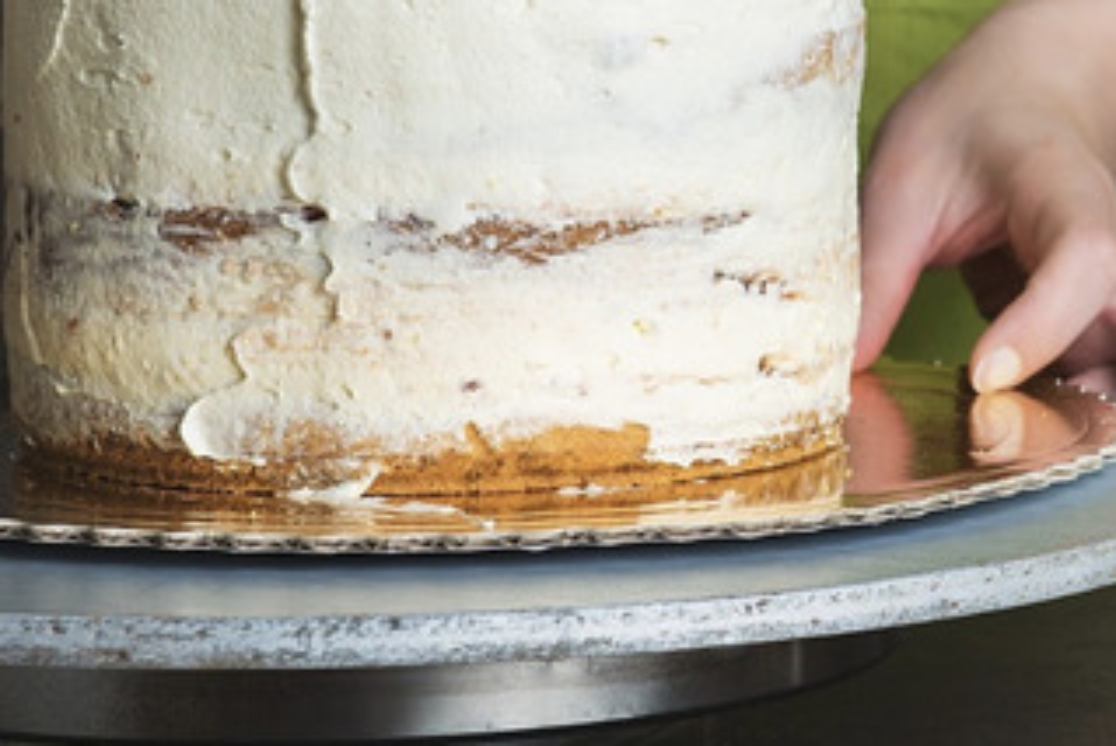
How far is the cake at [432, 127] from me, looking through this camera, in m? Around 1.054m.
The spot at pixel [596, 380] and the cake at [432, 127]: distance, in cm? Close to 6.6cm.
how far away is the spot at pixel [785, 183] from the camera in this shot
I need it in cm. 110.3cm, roughly.
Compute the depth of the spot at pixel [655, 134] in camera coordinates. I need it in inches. Somewhere near 42.2in.
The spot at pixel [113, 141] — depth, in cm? The spot at pixel [113, 141] sits about 108.0cm away.
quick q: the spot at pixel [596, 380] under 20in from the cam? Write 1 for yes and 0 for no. 0
